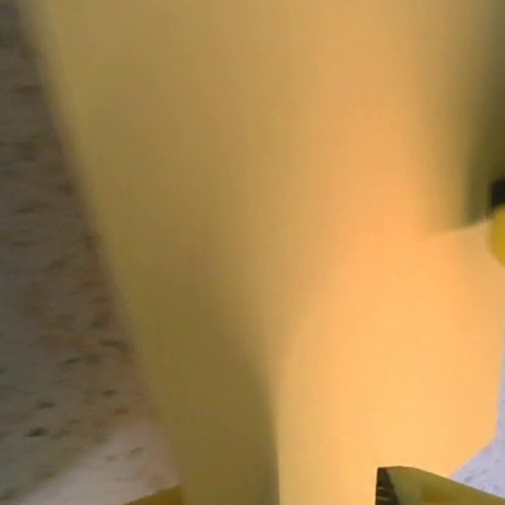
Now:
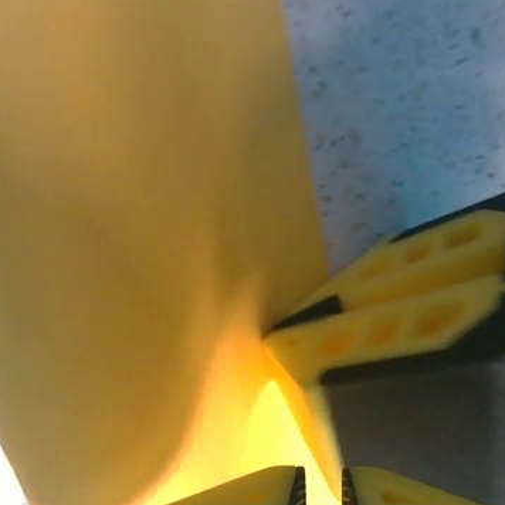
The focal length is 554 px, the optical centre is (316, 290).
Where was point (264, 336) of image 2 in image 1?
[494, 226]
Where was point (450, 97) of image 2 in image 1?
out of view
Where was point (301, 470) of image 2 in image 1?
on the gripper
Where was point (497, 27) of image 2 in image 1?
out of view
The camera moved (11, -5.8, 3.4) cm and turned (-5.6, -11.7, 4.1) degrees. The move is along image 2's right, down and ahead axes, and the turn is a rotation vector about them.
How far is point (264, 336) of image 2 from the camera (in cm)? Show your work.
Same point in image 1: (494, 226)
Lens distortion: small
With the camera's turn undone = (494, 226) rotated by (5.6, 11.7, -4.1) degrees = (626, 143)
Disparity in x = 626 − 264 = 362 px
Pixels from centre = 626 − 316 = 310 px
Depth = (focal length × move right − pixels from centre × move ahead) / disparity = (554 × 11 − 310 × 3.4) / 362 = (6094 − 1054) / 362 = 5040 / 362 = 13.9 cm
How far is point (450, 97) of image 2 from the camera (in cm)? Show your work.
Same point in image 1: out of view, so can't triangulate
Depth ≈ 15.6 cm
